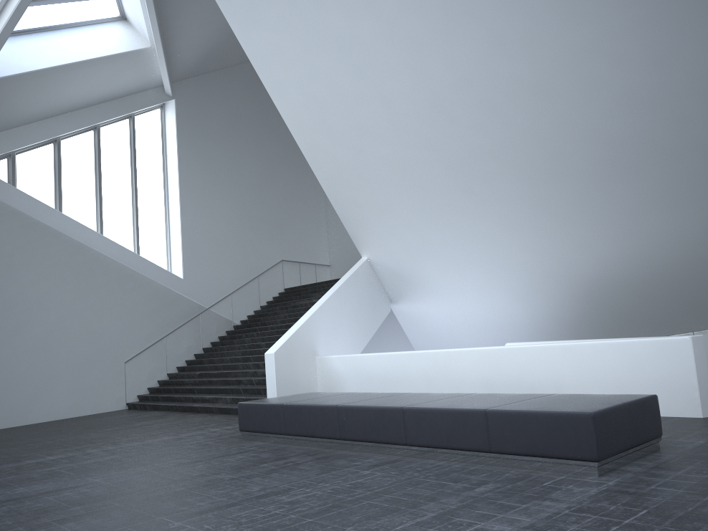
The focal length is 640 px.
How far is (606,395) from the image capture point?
6983 mm

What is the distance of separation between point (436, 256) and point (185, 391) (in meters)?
7.40

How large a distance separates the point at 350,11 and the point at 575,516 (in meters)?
8.86

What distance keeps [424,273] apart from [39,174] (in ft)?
34.5

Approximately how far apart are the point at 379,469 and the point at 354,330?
9950 mm

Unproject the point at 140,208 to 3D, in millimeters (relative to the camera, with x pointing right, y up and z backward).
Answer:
(-6577, 1742, -19537)

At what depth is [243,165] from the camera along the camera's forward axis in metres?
23.1

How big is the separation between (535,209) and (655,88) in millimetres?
3828

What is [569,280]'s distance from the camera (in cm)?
1351

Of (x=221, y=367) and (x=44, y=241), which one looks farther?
(x=221, y=367)

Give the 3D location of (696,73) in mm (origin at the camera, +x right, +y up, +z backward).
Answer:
(4432, 2483, -8212)

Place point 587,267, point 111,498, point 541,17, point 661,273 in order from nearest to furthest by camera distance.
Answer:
point 111,498, point 541,17, point 661,273, point 587,267

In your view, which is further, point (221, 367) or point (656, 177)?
point (221, 367)

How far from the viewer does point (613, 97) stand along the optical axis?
30.2 feet

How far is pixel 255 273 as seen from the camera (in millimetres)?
22958

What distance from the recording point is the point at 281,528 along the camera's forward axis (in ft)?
15.9

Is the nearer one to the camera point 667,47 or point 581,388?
point 667,47

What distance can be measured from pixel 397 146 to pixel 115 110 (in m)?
9.66

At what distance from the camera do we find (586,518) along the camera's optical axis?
4.50 meters

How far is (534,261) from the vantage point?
537 inches

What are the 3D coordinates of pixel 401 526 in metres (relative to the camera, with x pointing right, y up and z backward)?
(0.35, -1.91, -4.65)

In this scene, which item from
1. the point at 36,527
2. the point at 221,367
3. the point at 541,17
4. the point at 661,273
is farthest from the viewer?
the point at 221,367

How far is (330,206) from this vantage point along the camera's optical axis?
27.4 metres
